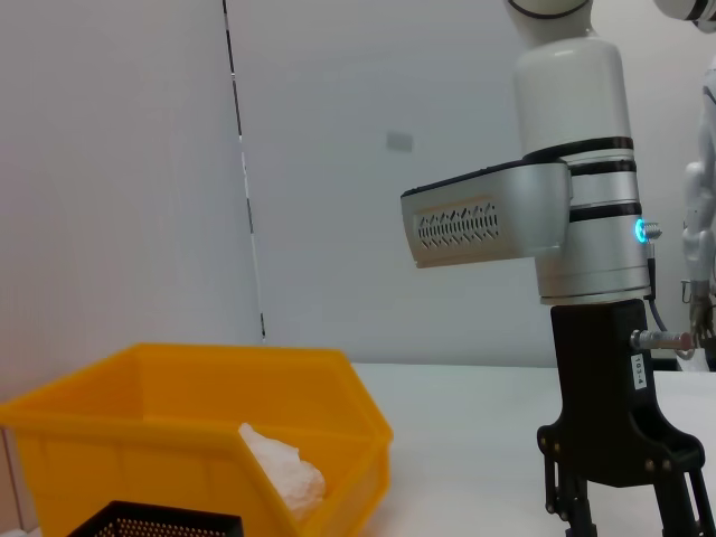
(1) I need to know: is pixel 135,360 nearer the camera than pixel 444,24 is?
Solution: yes
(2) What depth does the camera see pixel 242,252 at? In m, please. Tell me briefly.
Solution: The camera is 0.827 m from pixel 242,252.
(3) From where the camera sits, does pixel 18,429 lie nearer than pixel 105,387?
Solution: yes
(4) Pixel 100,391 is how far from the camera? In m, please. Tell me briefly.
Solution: About 0.504 m.
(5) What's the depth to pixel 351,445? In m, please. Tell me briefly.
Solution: I'd estimate 0.474 m.
